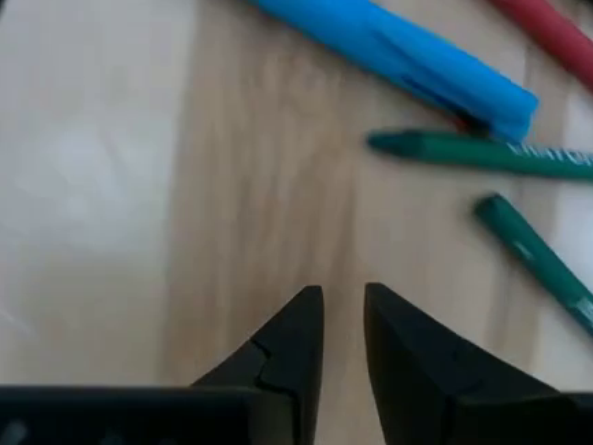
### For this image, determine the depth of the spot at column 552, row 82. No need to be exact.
I'd say 5 in.

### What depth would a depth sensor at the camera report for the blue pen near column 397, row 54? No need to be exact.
Approximately 4 in.

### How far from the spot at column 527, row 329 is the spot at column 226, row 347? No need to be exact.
My estimate is 3 in.

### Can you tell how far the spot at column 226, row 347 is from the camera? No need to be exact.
About 4 in from the camera.

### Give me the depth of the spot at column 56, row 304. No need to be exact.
I'd estimate 4 in.

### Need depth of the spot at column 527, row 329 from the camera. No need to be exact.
The camera is 5 in from the spot at column 527, row 329.

